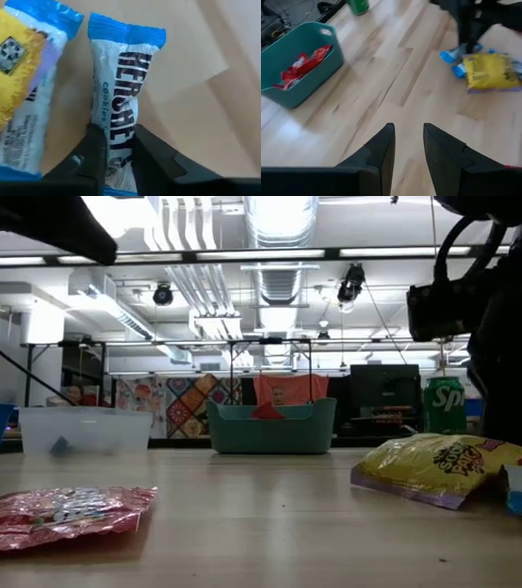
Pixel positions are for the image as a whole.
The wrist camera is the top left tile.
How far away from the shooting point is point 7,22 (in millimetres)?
78

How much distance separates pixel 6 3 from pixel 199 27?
0.303 feet

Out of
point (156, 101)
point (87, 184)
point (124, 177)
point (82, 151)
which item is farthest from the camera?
point (156, 101)

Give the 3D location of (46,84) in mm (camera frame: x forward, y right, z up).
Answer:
(87, -34, 6)

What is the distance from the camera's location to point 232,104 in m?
0.121

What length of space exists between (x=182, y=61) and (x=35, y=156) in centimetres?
8.5

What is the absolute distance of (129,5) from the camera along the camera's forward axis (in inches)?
4.43

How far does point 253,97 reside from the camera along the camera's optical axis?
4.83 inches

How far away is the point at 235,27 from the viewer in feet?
0.396

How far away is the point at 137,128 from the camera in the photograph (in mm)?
101

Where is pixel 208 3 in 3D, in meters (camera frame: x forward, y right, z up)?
(0.118, 0.039, 0.048)

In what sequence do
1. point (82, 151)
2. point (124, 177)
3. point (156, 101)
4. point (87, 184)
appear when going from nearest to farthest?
point (87, 184) < point (82, 151) < point (124, 177) < point (156, 101)

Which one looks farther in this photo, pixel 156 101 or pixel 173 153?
pixel 156 101

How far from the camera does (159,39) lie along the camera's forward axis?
0.093 meters

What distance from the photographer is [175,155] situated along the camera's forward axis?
0.076 m

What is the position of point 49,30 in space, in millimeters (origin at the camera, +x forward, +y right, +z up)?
(90, -34, 29)

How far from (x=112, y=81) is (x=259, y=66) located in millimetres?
81

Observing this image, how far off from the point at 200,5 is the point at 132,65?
0.185 ft

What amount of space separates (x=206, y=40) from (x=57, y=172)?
0.319ft

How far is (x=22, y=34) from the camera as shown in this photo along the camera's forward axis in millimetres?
78

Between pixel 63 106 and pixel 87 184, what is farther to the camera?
pixel 63 106

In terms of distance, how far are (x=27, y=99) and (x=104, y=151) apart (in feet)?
0.121

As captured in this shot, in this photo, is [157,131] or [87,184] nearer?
[87,184]
